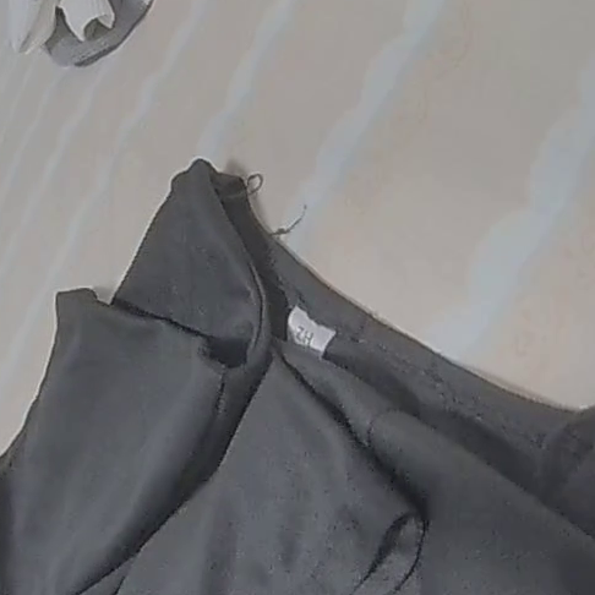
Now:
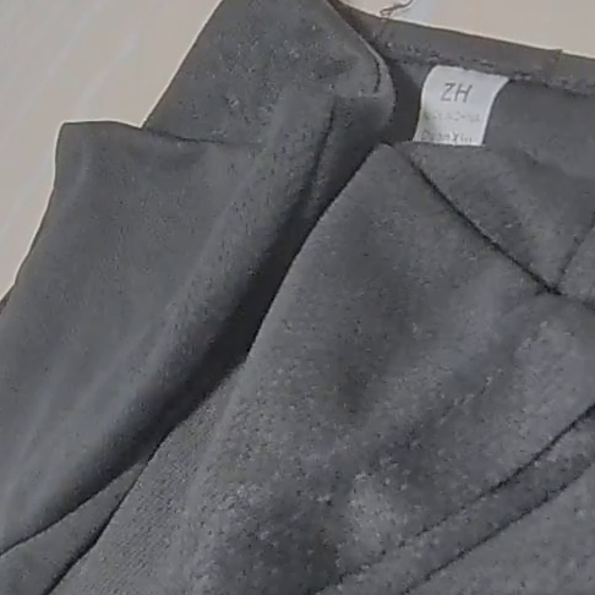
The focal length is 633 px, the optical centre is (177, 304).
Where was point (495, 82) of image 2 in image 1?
[330, 332]
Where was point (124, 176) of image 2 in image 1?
[105, 343]
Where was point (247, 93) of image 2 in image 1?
[182, 293]
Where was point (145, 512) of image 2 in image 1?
[137, 589]
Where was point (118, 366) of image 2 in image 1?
[114, 491]
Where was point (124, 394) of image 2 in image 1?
[117, 522]
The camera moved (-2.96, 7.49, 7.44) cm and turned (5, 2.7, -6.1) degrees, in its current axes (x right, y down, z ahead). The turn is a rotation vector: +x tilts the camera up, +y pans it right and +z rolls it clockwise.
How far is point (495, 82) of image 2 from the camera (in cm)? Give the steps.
In image 1: (330, 332)
Lens distortion: too large to triangulate
Depth ≈ 11.7 cm
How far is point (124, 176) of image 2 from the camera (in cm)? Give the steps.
In image 1: (105, 343)
Lens distortion: small
Corrected for the turn = (105, 343) rotated by (-5, -2.7, 6.1) degrees = (67, 390)
Disparity in y = 390 - 176 = 214 px
Pixels from centre = 390 - 304 = 86 px
Depth = (focal length * move down - pixels from centre * move ahead) / disparity = (633 * 7.49 - 86 * 7.44) / 214 = (4741.17 - 639.84) / 214 = 4101.33 / 214 = 19.2 cm
